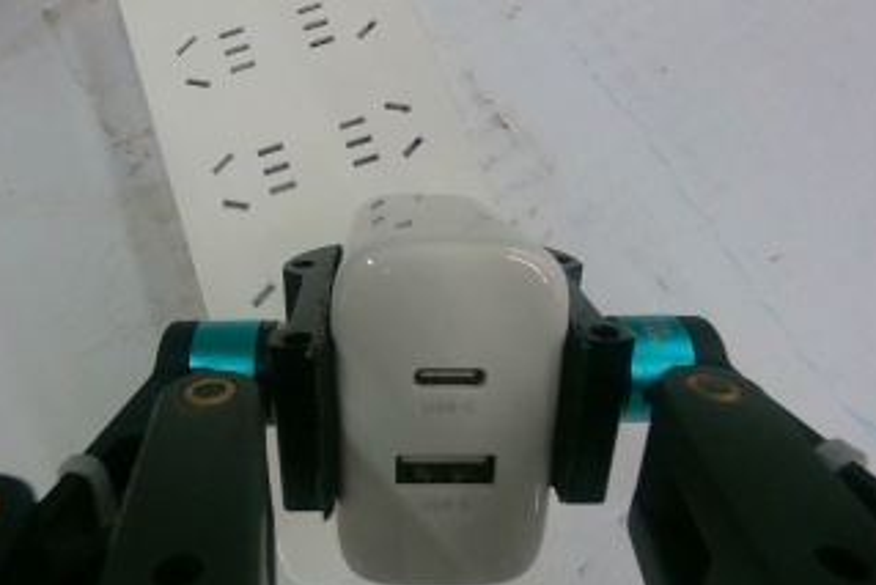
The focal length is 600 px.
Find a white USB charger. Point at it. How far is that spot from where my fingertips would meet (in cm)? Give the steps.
Where the fingertips would meet: at (425, 363), depth ≈ 11.2 cm
White USB charger: at (446, 413), depth ≈ 8.5 cm
Forward = object depth - fingertip depth = 8.5 - 11.2 = -2.7 cm
Right of the fingertips ≈ 0.1 cm
Down from the fingertips ≈ 0.6 cm
Straight-line distance = √(forward² + right² + down²) = √((-2.7)² + 0.1² + 0.6²) = 2.8 cm
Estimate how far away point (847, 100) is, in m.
0.207
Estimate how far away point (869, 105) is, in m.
0.206
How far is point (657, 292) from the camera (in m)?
0.193
